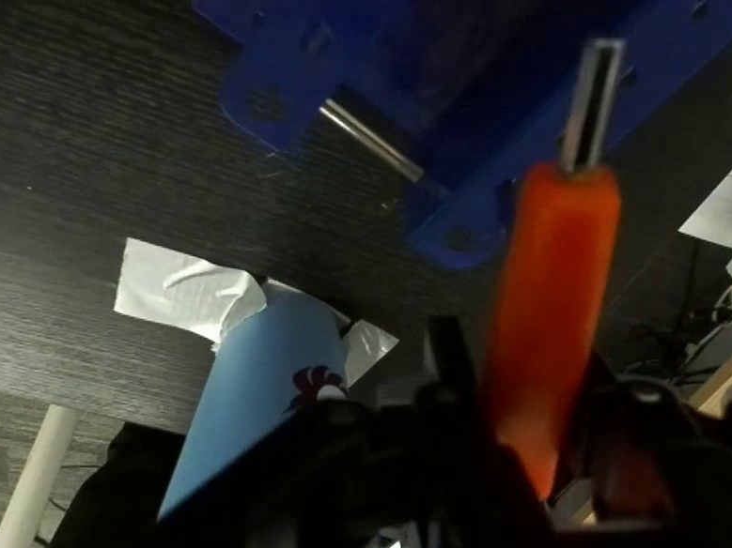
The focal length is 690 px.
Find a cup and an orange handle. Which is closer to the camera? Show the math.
Cup: pixel (263, 365), depth ≈ 32.0 cm
Orange handle: pixel (556, 253), depth ≈ 11.9 cm
Depths: 11.9 < 32.0
Answer: orange handle
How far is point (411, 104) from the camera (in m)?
0.285
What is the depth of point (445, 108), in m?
0.285
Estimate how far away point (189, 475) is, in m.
0.274
